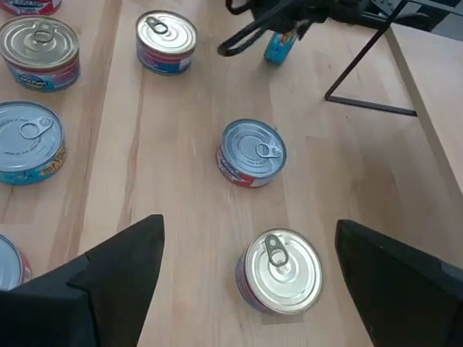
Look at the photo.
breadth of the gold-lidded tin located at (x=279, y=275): 8 cm.
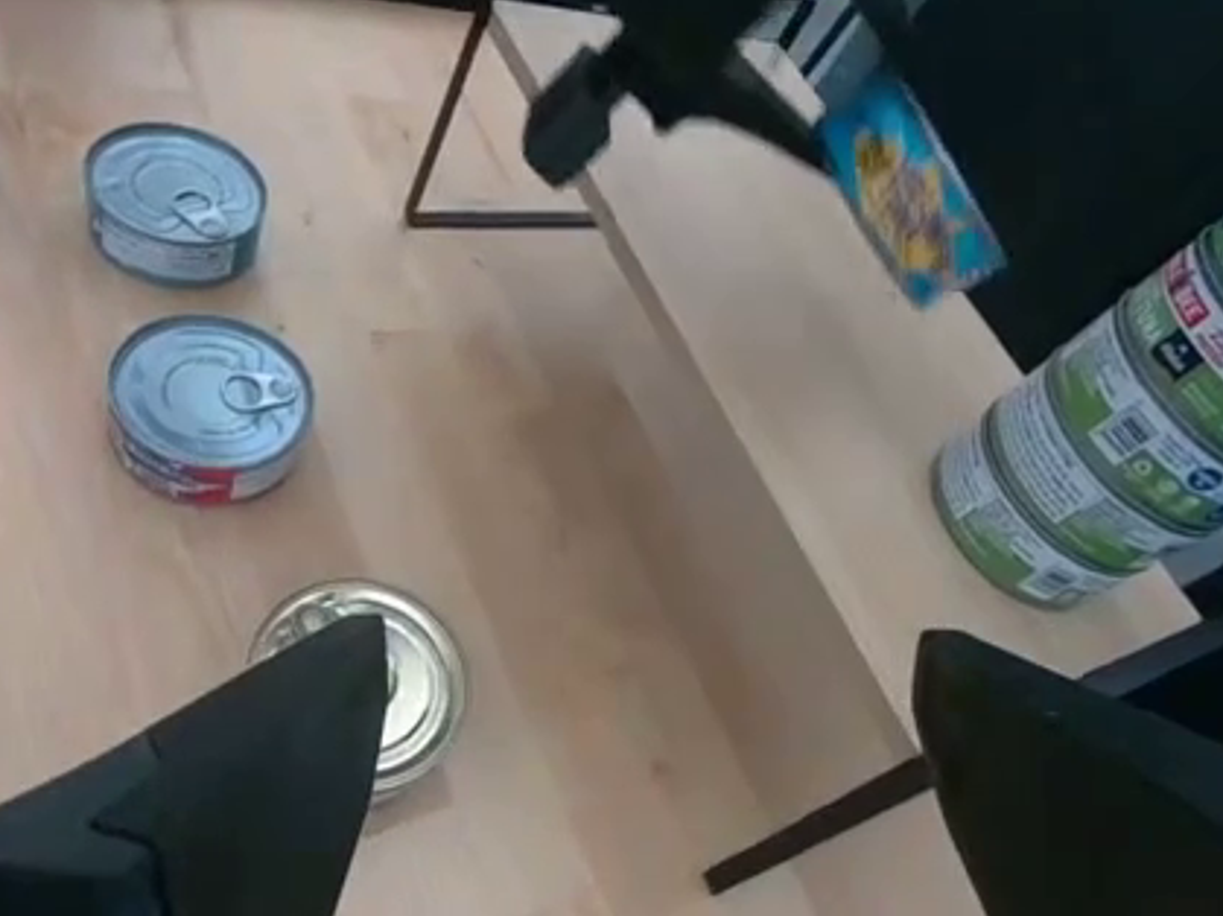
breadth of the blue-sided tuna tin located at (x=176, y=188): 8 cm.
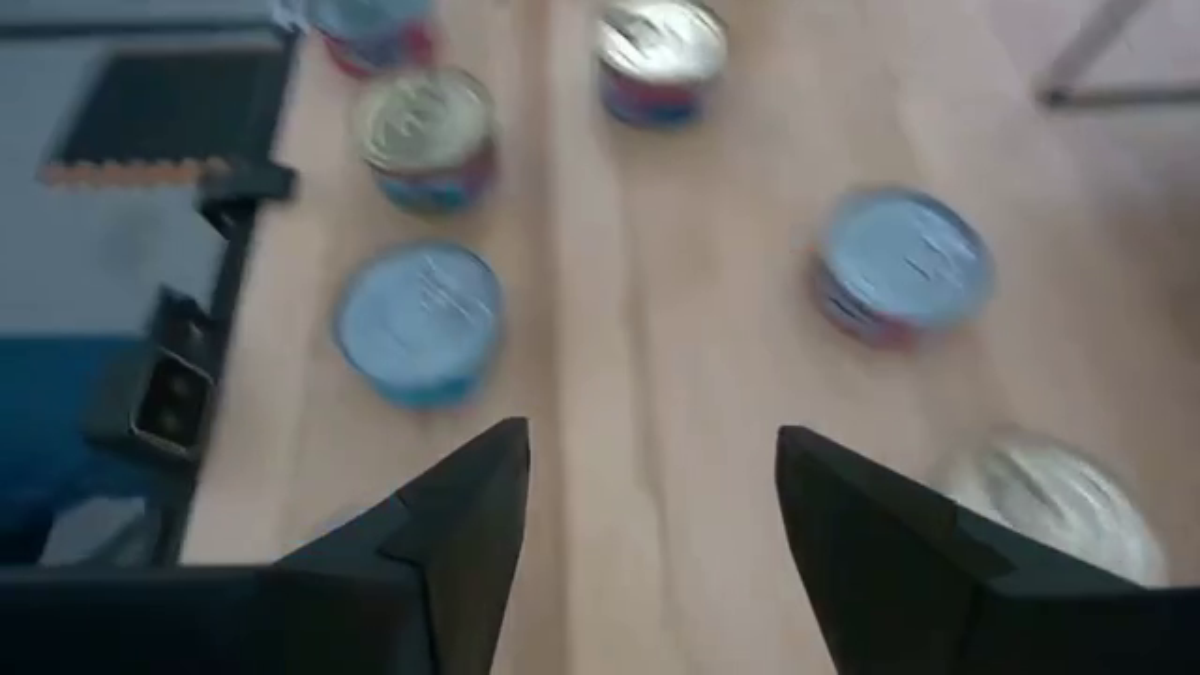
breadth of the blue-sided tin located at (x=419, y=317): 8 cm.
